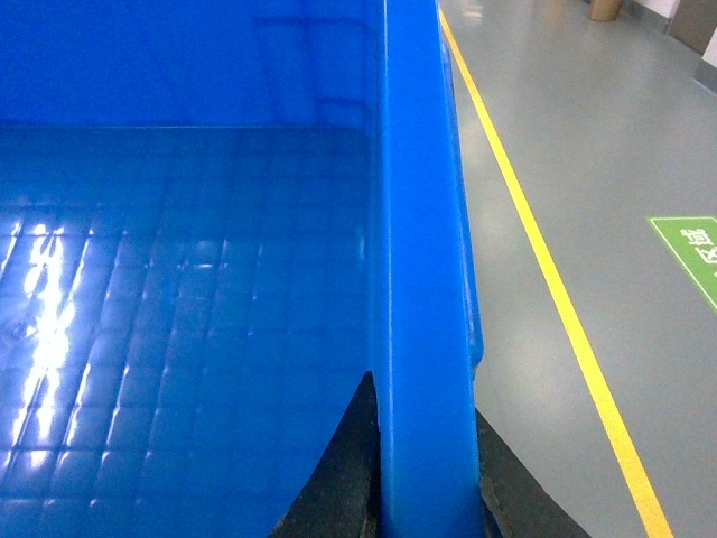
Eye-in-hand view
I'd like the distance from the camera to the spot at (327, 186). (in millimeters) 288
How far from the camera would you say the spot at (263, 327) is? (in millimeters) 250
What's the distance from my viewpoint to the spot at (118, 165)? (in millimeters) 299
